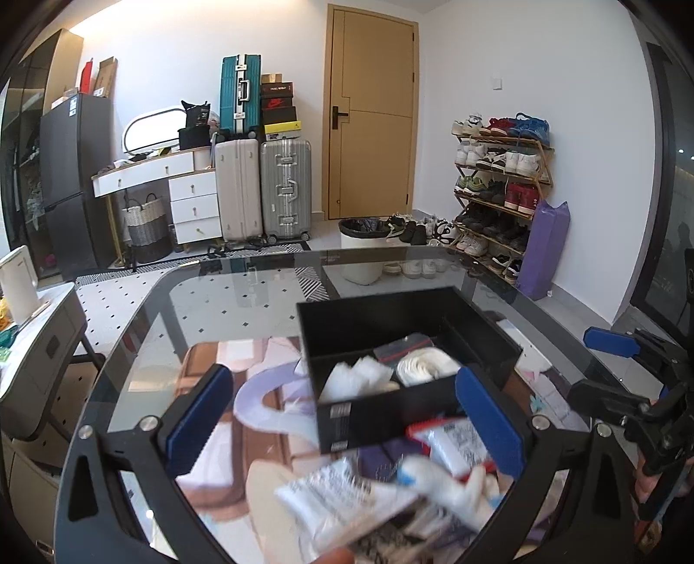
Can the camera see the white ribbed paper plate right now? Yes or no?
no

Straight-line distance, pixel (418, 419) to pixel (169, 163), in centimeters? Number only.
191.8

